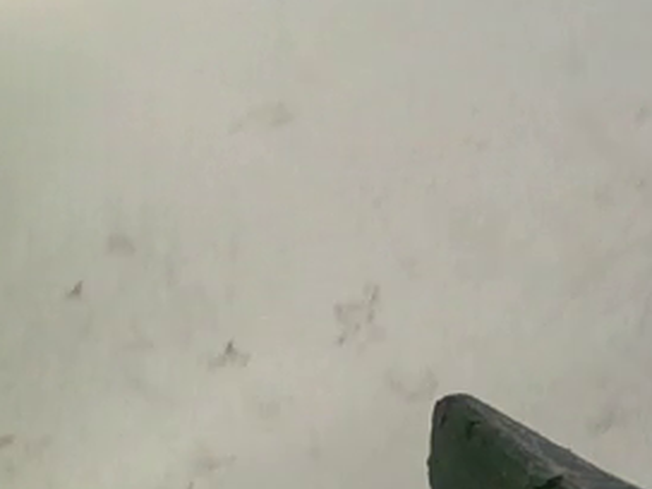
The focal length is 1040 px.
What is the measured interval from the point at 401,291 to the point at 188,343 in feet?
0.375

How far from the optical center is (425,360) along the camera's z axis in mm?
531

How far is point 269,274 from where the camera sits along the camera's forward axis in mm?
561

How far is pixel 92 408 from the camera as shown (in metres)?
0.516

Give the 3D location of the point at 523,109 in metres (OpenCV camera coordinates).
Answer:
(0.109, -0.076, 0.620)

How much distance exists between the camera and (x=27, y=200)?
23.24 inches

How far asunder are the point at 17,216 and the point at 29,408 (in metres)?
0.124

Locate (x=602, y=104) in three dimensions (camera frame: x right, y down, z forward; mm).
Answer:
(152, -78, 620)

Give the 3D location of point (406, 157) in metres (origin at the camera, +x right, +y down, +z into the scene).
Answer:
(0.042, -0.049, 0.603)

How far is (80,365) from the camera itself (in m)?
0.531

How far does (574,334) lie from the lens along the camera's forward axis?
0.539 metres

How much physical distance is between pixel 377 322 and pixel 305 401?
0.190ft

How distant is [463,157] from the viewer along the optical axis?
0.602 m

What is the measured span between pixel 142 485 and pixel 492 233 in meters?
0.228

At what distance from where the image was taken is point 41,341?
539mm

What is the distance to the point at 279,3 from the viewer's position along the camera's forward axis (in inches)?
26.43
